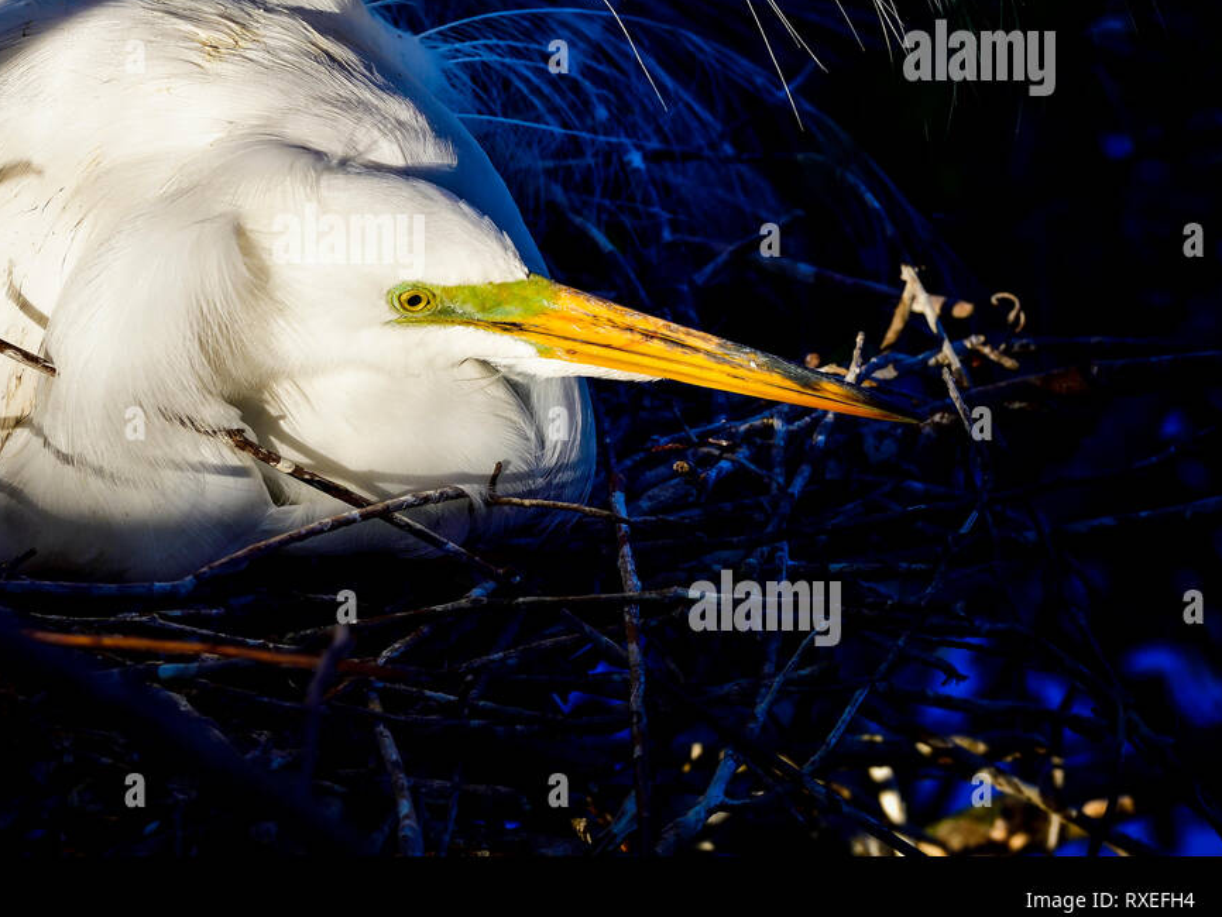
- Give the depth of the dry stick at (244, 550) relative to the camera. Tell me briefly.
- About 45.6 cm.
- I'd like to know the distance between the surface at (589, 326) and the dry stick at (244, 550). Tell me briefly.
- They're about 11.1 cm apart.
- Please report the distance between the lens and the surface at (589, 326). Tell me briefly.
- The camera is 48.5 cm from the surface at (589, 326).
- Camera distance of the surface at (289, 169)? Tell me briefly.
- Looks like 49.1 cm.
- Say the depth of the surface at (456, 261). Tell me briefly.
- Estimated at 48.0 cm.
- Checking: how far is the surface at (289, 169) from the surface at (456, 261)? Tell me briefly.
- I'd say 5.3 cm.
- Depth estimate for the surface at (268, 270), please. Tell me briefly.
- It's about 50.3 cm away.
